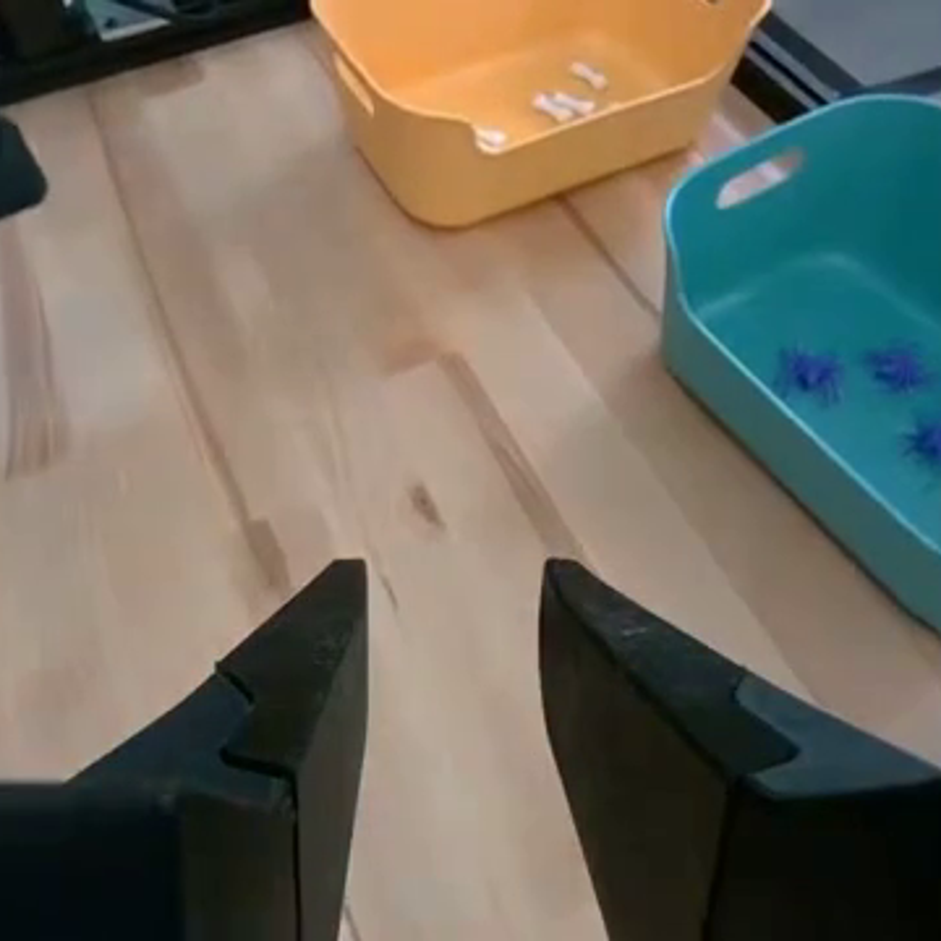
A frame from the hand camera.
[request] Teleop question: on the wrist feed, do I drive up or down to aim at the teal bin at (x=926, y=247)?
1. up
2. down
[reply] 1
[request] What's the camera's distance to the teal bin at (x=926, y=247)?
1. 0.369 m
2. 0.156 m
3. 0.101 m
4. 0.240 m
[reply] 1
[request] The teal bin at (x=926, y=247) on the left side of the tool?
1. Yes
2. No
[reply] 2
